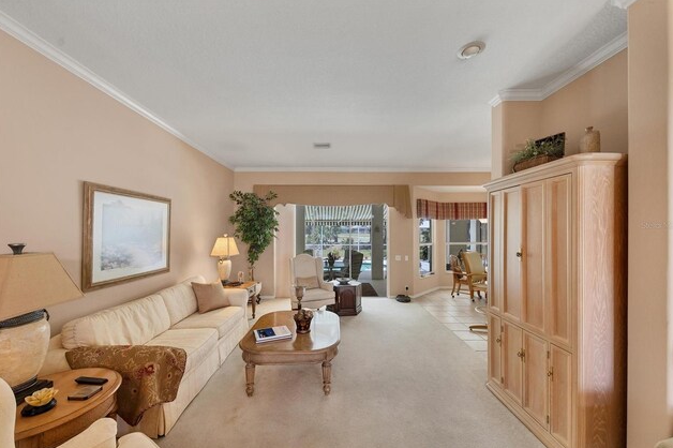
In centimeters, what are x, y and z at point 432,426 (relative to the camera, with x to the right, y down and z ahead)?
(75, 158, 215)

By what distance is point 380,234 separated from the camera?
7.97 meters

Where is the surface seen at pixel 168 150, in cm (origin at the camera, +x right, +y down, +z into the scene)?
(-218, -95, 358)

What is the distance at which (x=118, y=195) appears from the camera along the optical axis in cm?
271

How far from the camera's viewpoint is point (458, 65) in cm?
219

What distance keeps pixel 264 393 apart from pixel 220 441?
59 centimetres

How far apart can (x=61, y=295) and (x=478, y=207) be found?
7468mm

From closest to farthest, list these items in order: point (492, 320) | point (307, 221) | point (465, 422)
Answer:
1. point (465, 422)
2. point (492, 320)
3. point (307, 221)

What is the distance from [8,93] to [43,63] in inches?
15.0

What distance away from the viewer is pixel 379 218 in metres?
7.86

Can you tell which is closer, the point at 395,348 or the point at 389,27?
the point at 389,27

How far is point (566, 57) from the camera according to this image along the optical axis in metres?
2.10

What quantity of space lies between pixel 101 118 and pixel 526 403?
172 inches

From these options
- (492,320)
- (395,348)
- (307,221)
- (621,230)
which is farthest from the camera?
(307,221)

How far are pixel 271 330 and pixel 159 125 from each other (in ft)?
9.16

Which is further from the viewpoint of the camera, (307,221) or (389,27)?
(307,221)

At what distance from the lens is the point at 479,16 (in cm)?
167

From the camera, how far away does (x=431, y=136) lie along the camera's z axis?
389 cm

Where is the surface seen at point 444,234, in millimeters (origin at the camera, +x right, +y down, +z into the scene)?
(2756, 259, 7041)

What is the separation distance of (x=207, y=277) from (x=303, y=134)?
2.85 meters

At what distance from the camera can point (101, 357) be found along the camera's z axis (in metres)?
1.88

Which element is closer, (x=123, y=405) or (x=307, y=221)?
(x=123, y=405)

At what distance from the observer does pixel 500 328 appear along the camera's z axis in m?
2.44
